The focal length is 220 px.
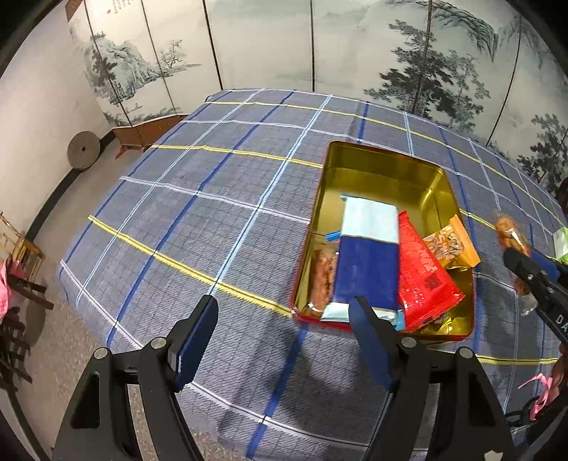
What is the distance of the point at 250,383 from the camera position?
0.17 meters

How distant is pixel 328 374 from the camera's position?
16.9 centimetres

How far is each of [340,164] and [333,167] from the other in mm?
12

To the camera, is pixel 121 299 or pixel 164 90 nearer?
pixel 121 299

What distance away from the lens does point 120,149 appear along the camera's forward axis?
64.87 inches

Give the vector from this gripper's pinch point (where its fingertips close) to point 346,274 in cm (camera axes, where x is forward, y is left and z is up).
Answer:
(2.9, -4.8, 0.9)

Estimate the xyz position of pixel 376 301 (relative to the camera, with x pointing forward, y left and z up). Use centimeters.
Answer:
(14.5, -6.8, -4.4)

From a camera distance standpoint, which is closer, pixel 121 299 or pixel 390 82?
pixel 121 299

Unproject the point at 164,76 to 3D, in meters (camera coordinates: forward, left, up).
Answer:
(0.945, 0.758, 1.058)

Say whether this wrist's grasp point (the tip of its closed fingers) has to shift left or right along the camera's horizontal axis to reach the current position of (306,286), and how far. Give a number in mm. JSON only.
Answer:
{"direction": "right", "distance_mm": 21}

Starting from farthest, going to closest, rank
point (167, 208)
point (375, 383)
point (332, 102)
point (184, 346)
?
point (332, 102) → point (167, 208) → point (375, 383) → point (184, 346)

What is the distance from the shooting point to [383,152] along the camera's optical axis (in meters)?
0.26

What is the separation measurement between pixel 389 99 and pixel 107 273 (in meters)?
1.14

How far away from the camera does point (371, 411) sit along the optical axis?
0.14 metres

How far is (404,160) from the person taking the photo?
0.26 m

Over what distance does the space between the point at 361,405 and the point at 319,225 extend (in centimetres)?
20.2

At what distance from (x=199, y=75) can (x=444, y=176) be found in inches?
50.91

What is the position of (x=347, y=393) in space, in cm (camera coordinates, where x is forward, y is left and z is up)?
(15.7, -5.8, -13.8)

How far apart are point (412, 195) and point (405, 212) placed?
10.1cm

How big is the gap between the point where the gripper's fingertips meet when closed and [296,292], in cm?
4.1

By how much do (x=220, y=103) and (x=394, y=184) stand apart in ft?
1.63

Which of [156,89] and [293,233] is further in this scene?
[156,89]

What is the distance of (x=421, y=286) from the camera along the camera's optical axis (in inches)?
6.13

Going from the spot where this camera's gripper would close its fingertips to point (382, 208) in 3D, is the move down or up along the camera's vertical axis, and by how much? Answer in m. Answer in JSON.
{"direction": "up", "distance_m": 0.066}

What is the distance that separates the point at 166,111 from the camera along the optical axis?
1.21 metres

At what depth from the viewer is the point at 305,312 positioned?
186 mm

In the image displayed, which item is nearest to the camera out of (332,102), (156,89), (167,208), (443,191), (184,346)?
(184,346)
